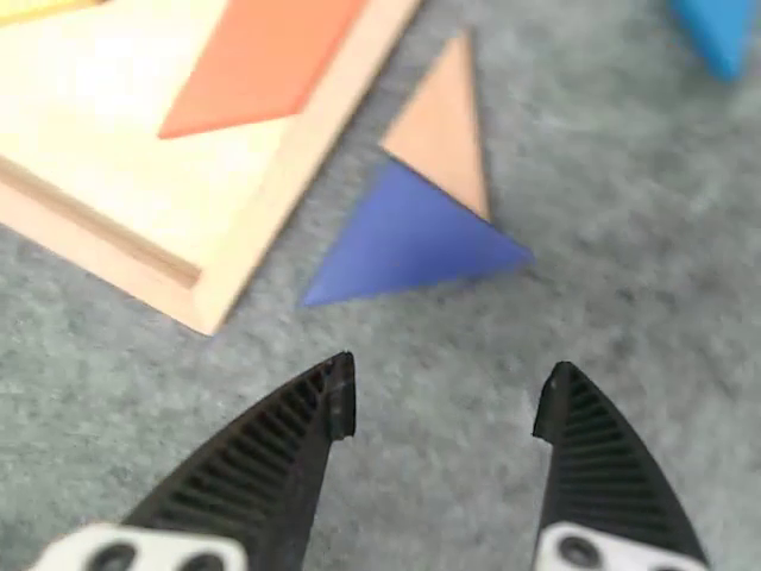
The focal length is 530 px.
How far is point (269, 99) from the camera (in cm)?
13.0
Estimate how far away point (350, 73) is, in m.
0.131
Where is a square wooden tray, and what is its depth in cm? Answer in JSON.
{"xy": [96, 256], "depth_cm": 13.7}
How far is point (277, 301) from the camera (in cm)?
15.4
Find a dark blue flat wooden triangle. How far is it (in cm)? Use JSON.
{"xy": [404, 238], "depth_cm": 14.3}
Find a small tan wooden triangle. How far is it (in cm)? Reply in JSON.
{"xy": [444, 126], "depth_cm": 13.6}
